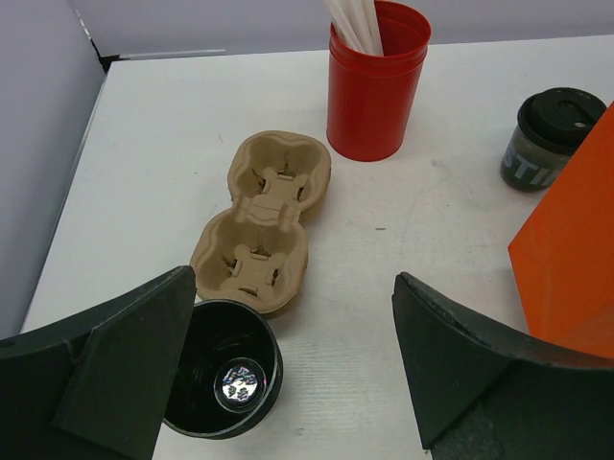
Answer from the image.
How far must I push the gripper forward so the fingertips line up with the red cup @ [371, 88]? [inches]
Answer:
About 11.5 inches, forward only.
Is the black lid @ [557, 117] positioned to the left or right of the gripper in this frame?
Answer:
Right, I think.
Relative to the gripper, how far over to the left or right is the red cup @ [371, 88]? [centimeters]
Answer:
That's 7.2 centimeters right.
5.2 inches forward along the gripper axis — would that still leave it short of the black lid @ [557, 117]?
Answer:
yes
